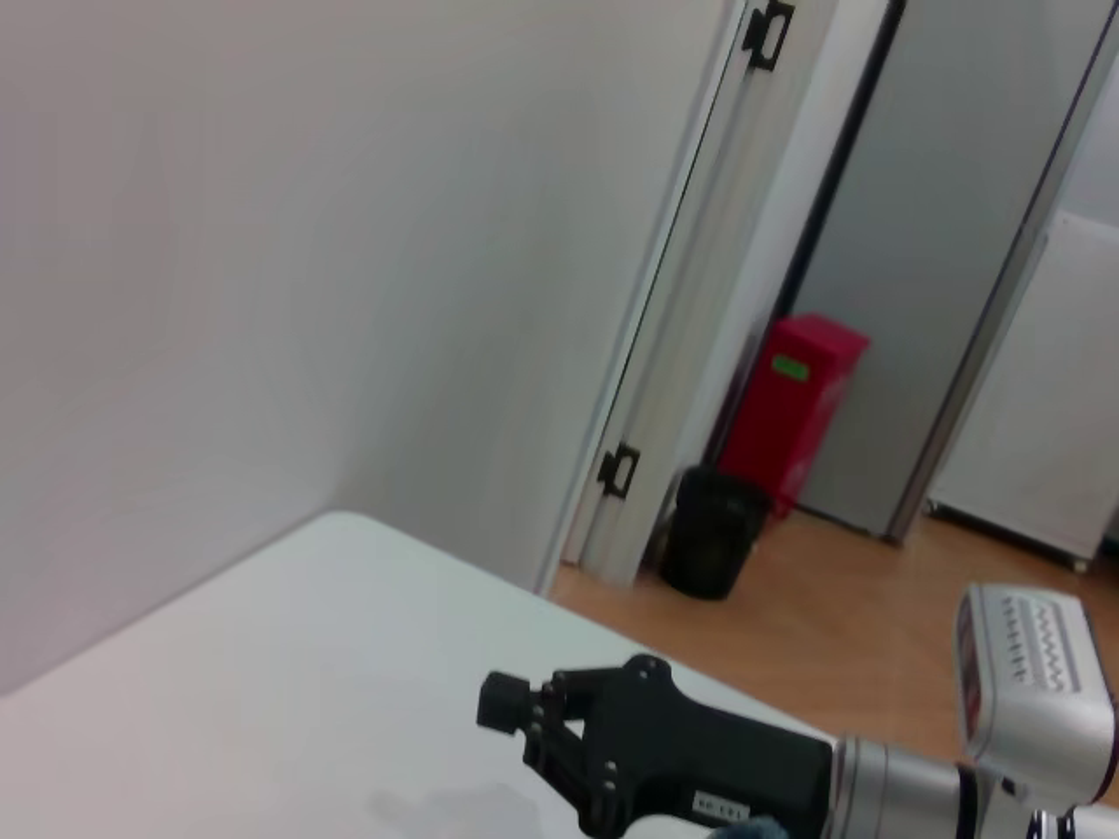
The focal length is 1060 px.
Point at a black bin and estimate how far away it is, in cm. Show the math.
Pixel: (712, 530)
Opposite edges: (688, 595), (732, 477)
Size in pixels = √((732 - 688)² + (595 - 477)²) = 126 px
True size ≈ 29.0 cm
Depth = focal length × true size / size in pixels = 1060 × 29.0 / 126 = 244.0 cm
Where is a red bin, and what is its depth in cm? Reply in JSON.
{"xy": [794, 409], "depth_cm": 269.3}
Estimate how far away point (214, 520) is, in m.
0.618
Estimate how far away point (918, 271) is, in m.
2.878
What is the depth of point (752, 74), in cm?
206.5
